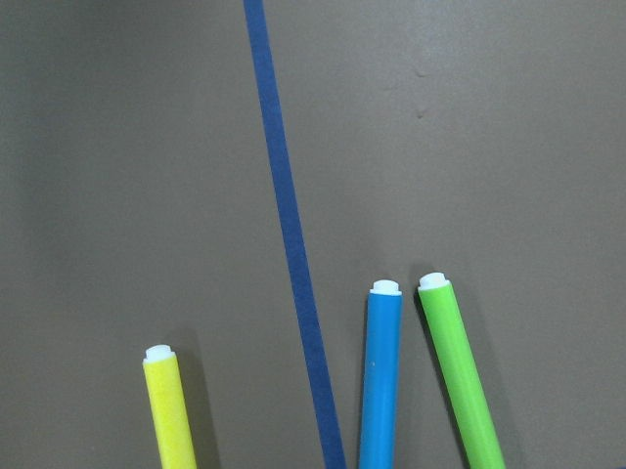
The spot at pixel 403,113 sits 9.0 inches from the camera.
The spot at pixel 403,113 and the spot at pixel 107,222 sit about 6.4 inches from each other.
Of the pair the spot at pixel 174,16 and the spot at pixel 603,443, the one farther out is the spot at pixel 174,16.
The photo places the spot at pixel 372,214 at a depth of 8.9 inches.
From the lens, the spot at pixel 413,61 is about 9.1 inches away.
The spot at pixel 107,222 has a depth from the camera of 9.3 inches.
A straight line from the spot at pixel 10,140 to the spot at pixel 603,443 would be 13.3 inches long.
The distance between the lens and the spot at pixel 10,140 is 9.6 inches.
